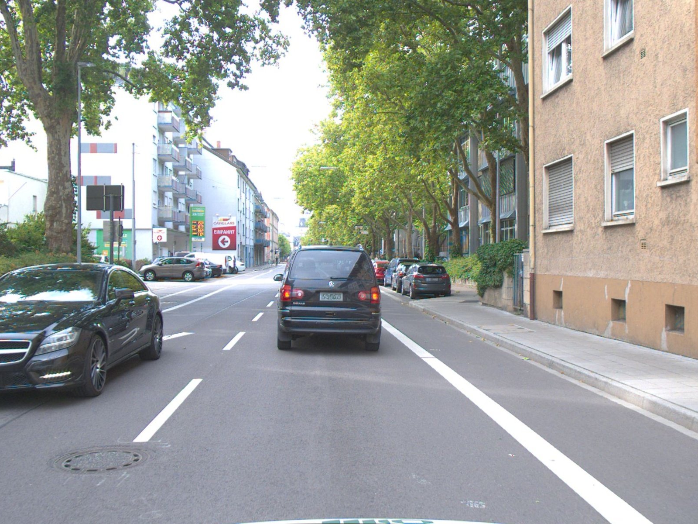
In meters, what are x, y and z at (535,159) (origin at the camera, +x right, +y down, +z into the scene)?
(4.49, -2.36, 17.03)

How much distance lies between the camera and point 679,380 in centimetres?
824

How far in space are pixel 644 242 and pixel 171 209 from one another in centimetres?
5882

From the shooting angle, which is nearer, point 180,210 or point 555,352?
point 555,352

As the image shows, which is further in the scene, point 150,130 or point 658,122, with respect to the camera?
point 150,130

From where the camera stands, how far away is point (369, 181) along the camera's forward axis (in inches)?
1812

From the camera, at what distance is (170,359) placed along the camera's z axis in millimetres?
10514

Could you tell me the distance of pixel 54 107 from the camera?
2953cm

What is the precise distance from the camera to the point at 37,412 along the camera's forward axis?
6815mm

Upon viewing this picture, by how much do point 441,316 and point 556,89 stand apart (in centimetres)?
697

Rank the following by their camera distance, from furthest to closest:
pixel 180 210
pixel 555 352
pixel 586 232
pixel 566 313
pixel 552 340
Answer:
pixel 180 210 → pixel 566 313 → pixel 586 232 → pixel 552 340 → pixel 555 352

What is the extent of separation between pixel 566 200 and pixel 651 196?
3952 mm

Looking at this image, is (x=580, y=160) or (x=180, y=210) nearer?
(x=580, y=160)

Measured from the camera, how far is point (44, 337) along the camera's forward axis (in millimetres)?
7384

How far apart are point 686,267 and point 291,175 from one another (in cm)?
5589

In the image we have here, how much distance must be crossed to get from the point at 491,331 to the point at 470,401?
7.31 metres

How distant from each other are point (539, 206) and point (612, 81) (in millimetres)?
4354

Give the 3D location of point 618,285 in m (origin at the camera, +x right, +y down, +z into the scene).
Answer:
(4.81, 0.40, 12.61)

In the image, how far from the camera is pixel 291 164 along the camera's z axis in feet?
261

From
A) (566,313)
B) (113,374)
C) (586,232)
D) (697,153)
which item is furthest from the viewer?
(566,313)

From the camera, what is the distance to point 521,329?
14.9m

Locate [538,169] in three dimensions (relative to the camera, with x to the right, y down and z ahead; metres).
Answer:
(4.53, -2.11, 16.88)

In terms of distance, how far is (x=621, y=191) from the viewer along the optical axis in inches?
514
